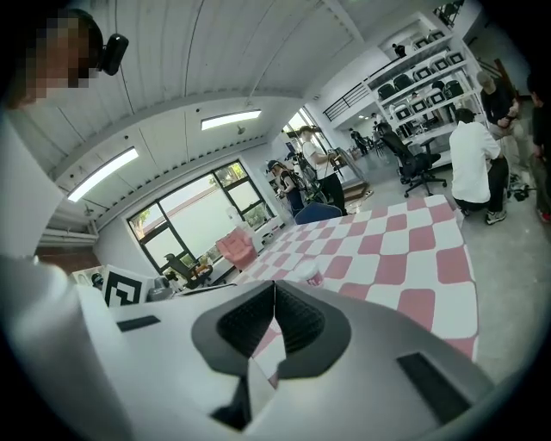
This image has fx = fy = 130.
sensor-to-pixel [308, 146] distance ... 1.7 metres
camera-nearest of the container at [307, 274] and pixel [372, 299] ... pixel [372, 299]
lens-to-pixel [182, 272] distance ... 2.1 metres
range pixel [308, 146] to the container at [307, 274] ... 1.8 metres
farther from lens, pixel [213, 229] or pixel [320, 282] ... pixel [213, 229]
distance from camera to pixel [224, 189] ... 3.6 metres
measured depth of pixel [208, 253] ... 3.1 metres
